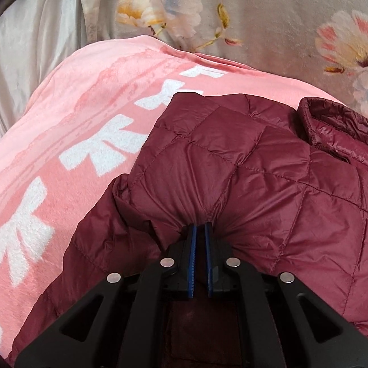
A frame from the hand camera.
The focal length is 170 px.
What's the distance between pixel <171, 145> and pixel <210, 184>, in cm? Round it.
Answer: Somewhere around 5 cm.
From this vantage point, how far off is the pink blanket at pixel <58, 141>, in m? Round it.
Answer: Roughly 0.21 m.
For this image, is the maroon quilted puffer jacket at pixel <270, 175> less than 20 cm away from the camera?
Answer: yes
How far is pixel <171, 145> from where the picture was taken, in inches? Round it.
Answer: Approximately 6 in.
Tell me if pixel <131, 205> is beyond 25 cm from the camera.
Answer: no
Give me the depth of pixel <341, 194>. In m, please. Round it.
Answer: Roughly 0.10 m.
